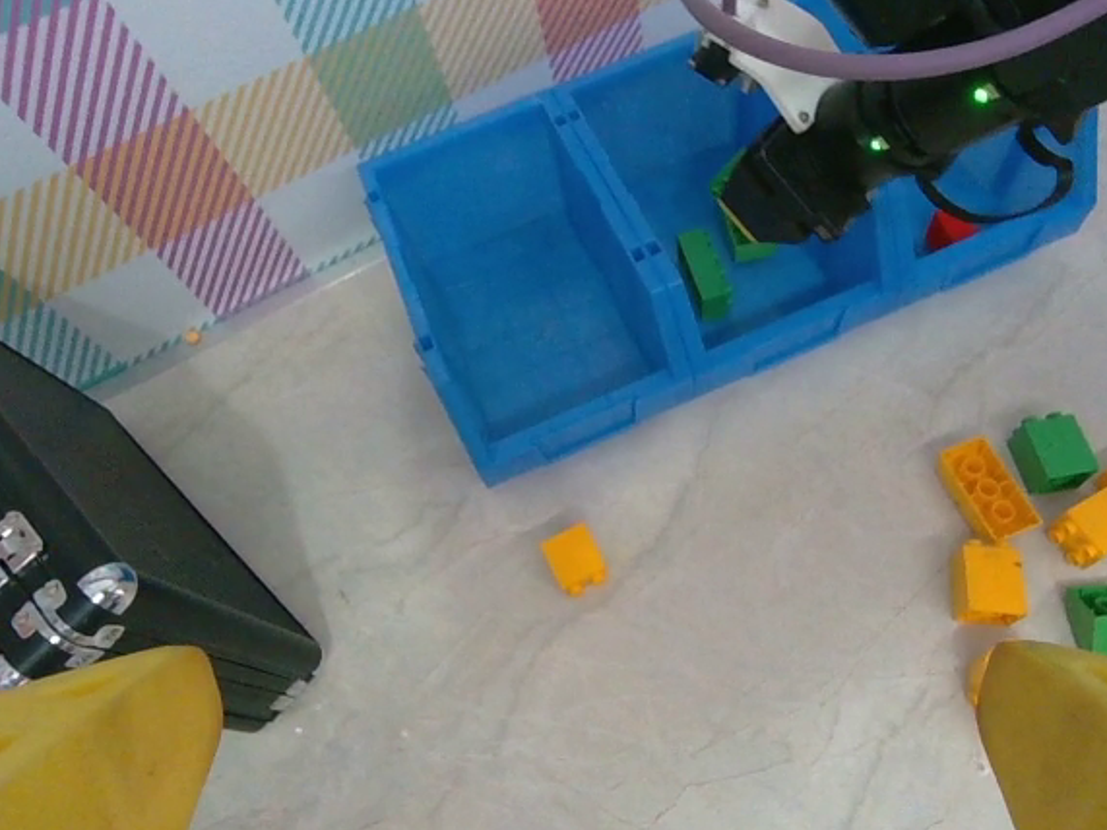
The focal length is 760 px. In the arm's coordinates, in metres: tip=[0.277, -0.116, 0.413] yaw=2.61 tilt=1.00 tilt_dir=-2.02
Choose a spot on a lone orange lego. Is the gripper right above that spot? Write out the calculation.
Lone orange lego: at (574, 557)
Spot straight below the gripper: (681, 813)
Gap right in the image: about -0.058 m
Gap up in the image: about 0.144 m
Image right, in the arm's axes = (cos(yaw), sin(yaw)) = (cos(2.61), sin(2.61)) = (-0.862, 0.507)
Image up, in the arm's axes = (-sin(yaw), cos(yaw)) = (-0.507, -0.862)
Move = gap right * image right + gap up * image up = -0.058 * (-0.862, 0.507) + 0.144 * (-0.507, -0.862) = (-0.023, -0.154) m
Target = tip + move = (0.277, -0.116) + (-0.023, -0.154) = (0.254, -0.270) m
Distance to move = sqrt((-0.023)^2 + (-0.154)^2) = 0.156 m
Lined up (within 0.02 m)? 0.156 >= 0.02, so no
